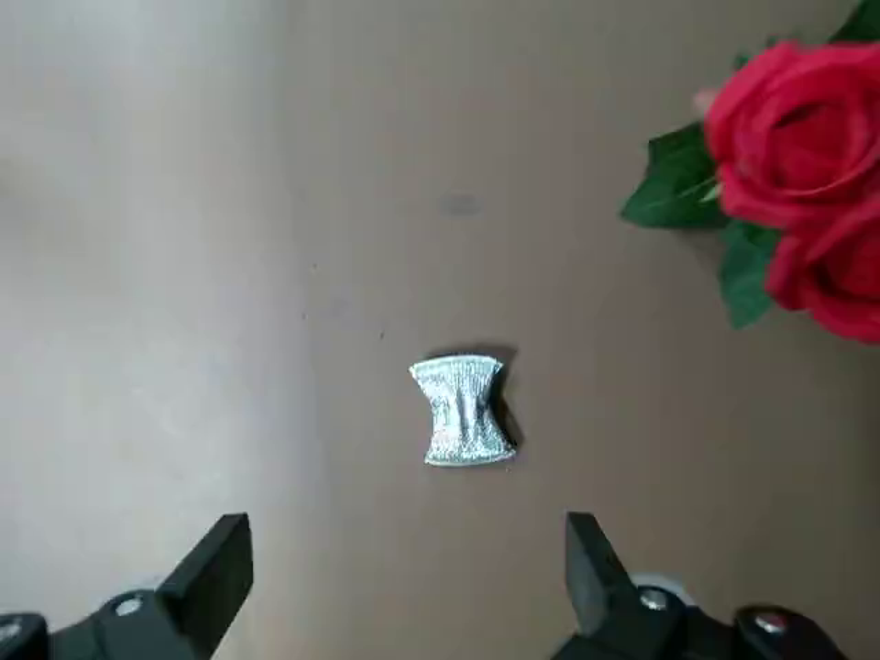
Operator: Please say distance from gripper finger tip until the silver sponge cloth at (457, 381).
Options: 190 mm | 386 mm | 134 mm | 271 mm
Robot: 386 mm
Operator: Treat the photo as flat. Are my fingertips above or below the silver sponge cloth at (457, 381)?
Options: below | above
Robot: below
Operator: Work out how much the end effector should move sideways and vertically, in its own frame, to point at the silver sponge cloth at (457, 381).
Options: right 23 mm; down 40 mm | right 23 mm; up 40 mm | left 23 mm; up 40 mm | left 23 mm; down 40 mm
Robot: right 23 mm; down 40 mm
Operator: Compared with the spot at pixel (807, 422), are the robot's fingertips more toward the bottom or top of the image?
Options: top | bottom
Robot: bottom
